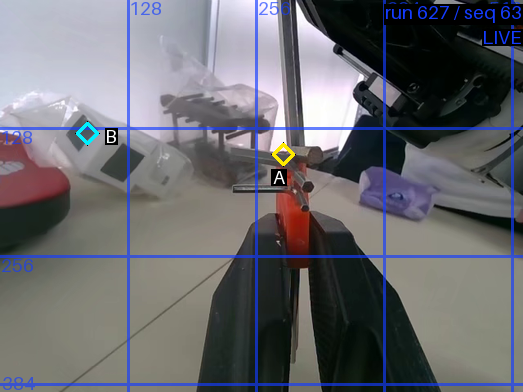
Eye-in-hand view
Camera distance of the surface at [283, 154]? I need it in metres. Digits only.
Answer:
0.089
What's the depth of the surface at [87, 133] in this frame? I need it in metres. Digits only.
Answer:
0.411
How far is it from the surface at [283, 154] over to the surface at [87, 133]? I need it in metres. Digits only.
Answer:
0.401
